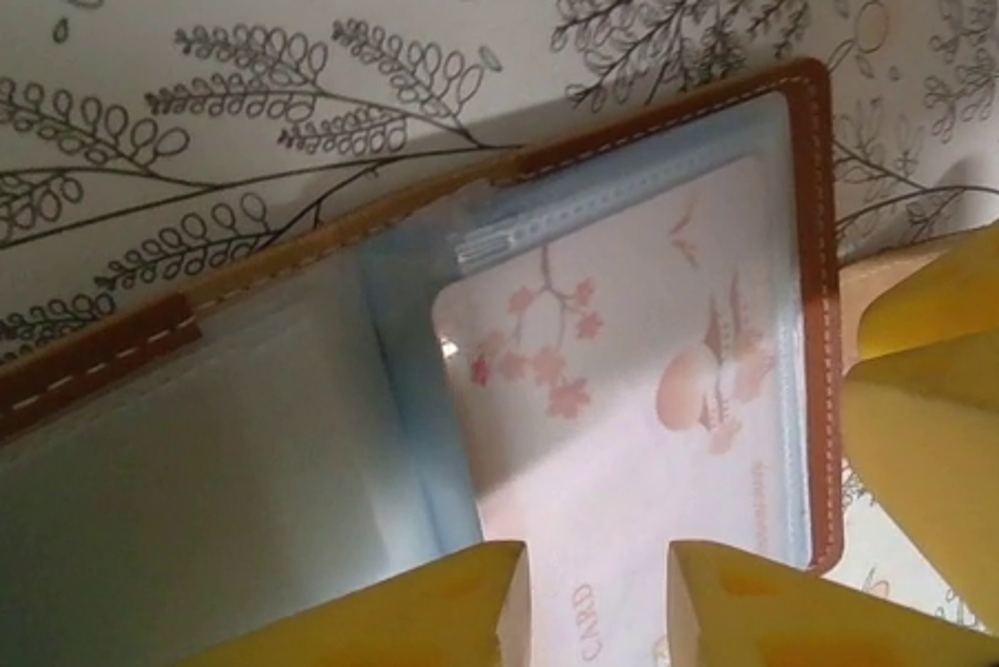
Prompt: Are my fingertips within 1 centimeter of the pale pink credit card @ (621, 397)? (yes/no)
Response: no

